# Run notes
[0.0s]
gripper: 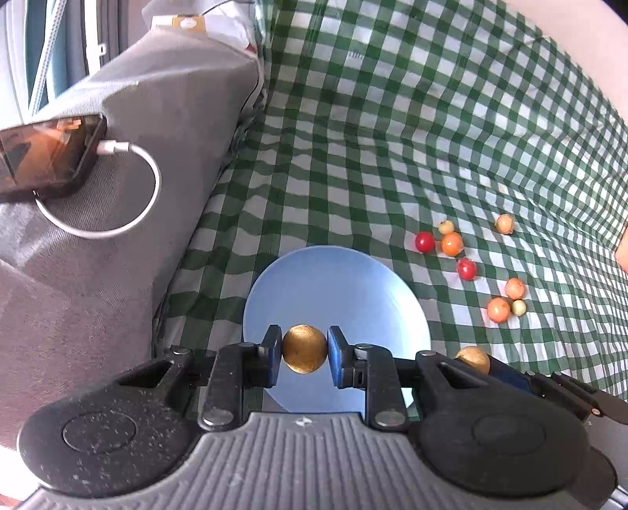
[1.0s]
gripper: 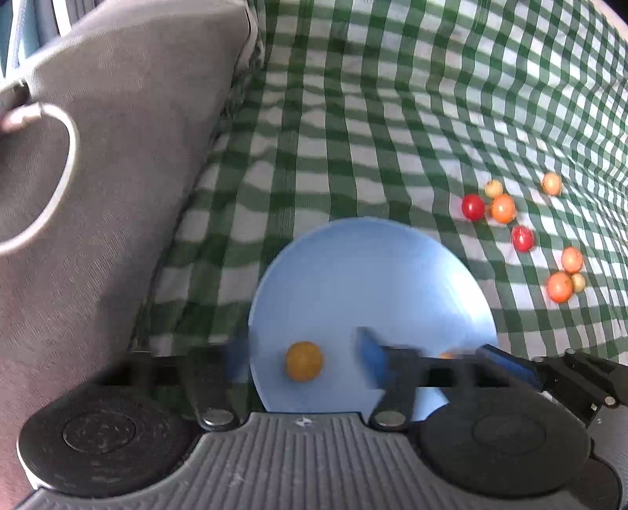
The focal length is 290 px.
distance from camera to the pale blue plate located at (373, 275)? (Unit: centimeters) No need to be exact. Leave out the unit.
23
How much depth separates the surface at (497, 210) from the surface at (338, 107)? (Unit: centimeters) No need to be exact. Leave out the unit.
6
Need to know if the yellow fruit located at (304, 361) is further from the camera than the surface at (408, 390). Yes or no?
yes
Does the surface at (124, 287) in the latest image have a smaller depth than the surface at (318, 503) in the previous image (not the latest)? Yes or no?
no
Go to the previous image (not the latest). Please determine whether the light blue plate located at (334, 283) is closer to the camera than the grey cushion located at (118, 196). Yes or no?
no
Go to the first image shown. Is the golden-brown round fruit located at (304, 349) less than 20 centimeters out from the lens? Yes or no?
yes
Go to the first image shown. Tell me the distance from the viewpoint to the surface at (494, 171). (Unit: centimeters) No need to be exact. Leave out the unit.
56
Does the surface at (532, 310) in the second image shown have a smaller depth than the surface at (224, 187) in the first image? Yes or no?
yes
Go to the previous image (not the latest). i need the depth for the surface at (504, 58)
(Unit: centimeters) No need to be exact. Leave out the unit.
39
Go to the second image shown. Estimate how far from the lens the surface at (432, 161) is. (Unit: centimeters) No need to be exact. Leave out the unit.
32
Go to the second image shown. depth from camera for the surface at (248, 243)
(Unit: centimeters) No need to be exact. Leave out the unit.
23
